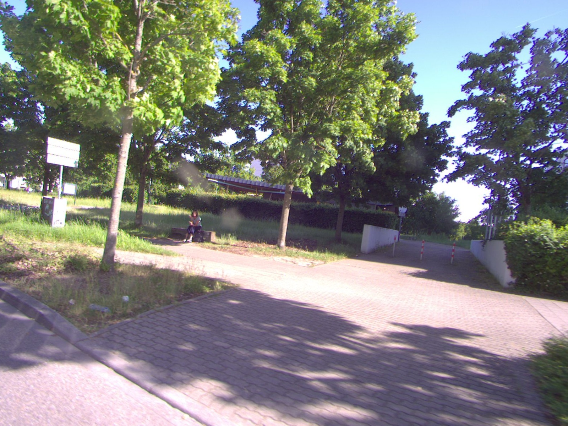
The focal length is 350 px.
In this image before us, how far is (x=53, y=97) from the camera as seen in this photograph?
6571mm

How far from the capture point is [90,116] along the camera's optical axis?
673 cm

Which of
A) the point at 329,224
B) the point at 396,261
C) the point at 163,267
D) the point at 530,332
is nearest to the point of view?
the point at 530,332

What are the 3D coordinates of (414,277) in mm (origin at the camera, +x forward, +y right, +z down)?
(10856, 4004, 1899)

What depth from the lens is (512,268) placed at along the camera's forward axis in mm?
10279

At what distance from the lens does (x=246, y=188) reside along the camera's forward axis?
4021cm

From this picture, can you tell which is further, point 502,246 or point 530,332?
point 502,246

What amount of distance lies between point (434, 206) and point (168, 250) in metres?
79.7

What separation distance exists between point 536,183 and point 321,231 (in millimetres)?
12964

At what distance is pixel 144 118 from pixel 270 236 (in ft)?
43.3

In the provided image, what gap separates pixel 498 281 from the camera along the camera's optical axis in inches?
443

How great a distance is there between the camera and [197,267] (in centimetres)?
819

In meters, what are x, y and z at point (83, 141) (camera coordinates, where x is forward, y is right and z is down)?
(12.39, -7.19, -2.47)

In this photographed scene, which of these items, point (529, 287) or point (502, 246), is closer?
point (529, 287)

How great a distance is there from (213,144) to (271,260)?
7.02m

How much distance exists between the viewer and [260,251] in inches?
494

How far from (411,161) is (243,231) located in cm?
1028

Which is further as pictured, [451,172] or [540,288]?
[451,172]

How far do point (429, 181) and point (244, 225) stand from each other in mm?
12269

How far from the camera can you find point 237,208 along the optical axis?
31.3 metres

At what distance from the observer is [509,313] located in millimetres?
7148

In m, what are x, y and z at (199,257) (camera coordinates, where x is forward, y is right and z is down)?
(9.81, -2.40, 1.23)

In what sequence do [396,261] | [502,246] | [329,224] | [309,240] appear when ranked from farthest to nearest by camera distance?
[329,224]
[309,240]
[396,261]
[502,246]
